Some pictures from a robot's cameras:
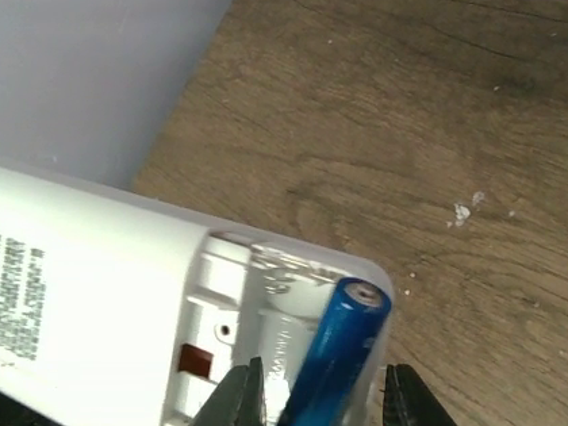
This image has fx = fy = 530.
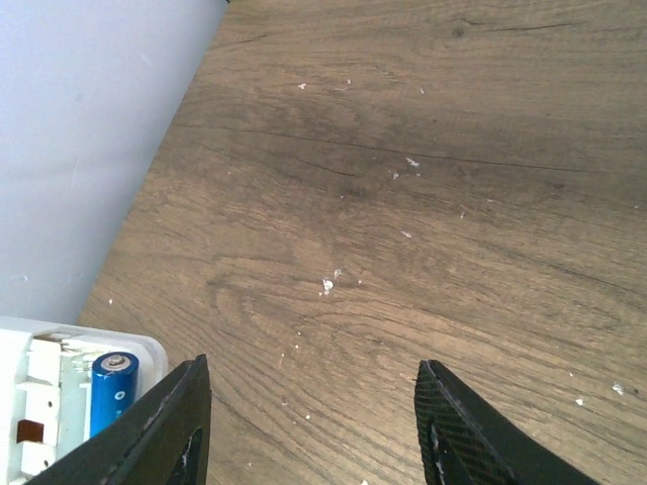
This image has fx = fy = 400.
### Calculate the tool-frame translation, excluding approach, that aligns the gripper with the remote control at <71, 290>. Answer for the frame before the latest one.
2.3 inches left; 0.3 inches up

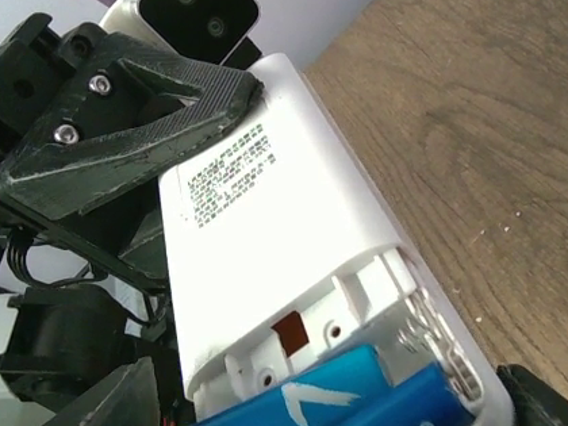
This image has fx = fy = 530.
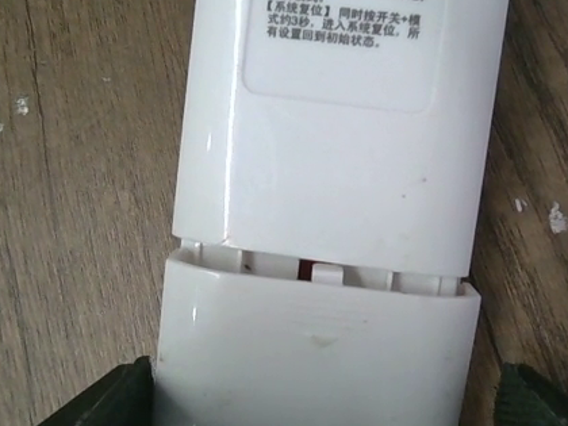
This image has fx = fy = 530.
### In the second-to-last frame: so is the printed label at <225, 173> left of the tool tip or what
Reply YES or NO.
YES

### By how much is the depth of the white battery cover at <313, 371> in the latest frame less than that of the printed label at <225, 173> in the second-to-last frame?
1.7 inches

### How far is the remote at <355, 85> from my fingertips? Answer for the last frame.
roughly 2.2 inches

